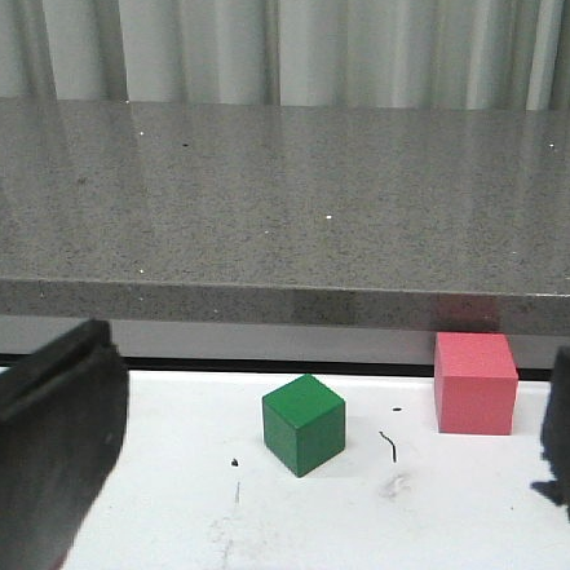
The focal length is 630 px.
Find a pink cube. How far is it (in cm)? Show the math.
Pixel: (475, 372)
Edges: (474, 433), (477, 333)
Size in the image = √((477 − 474)² + (433 − 333)²) = 100 px
Real size ≈ 8.2 cm
Distance = focal length × real size / size in the image = 630 × 8.2 / 100 = 51.7 cm
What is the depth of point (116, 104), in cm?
113.1
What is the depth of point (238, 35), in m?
1.10
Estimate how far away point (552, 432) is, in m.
0.10
